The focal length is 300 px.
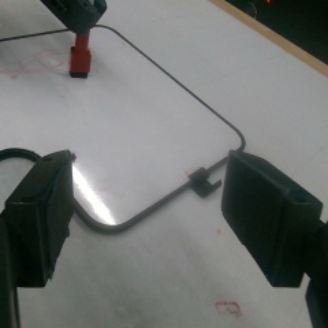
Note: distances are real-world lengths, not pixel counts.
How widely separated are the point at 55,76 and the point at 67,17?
0.051m

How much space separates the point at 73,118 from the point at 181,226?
0.354 ft

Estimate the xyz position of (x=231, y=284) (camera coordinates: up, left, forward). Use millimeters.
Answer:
(-68, -37, 173)

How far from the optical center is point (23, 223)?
0.068m

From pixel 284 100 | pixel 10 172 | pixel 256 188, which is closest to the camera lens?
pixel 256 188

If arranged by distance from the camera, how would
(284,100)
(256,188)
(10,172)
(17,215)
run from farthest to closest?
(284,100) > (10,172) > (256,188) > (17,215)

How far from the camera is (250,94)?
1.060 ft

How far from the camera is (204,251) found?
18.1cm

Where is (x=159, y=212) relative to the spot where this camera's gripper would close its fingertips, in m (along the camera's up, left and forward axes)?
(-0.024, -0.003, 0.075)

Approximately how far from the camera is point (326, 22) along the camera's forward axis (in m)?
1.536

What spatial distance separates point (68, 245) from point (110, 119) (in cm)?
10.4

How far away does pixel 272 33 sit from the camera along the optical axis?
20.30 inches

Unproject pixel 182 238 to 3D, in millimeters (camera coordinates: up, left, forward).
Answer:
(-45, -10, 182)

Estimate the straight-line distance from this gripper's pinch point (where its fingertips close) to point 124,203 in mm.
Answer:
72

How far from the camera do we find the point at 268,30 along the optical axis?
517 millimetres

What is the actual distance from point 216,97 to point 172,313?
0.208 meters

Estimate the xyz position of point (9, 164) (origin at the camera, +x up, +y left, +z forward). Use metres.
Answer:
(0.000, 0.095, 0.172)

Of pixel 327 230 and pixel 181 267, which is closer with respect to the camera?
pixel 327 230

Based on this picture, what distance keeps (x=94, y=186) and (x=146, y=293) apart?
0.068 m

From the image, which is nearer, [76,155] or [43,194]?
[43,194]

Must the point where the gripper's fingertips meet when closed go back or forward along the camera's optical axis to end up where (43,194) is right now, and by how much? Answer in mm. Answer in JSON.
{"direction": "back", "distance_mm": 40}

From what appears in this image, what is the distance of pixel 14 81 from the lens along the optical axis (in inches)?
8.51

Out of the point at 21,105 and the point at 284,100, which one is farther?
the point at 284,100

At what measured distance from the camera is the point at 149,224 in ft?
0.589

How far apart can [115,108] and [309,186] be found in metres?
0.168

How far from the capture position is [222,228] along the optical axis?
0.197m

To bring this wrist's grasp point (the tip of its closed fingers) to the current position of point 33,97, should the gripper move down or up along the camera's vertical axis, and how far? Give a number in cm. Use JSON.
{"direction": "up", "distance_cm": 5.6}
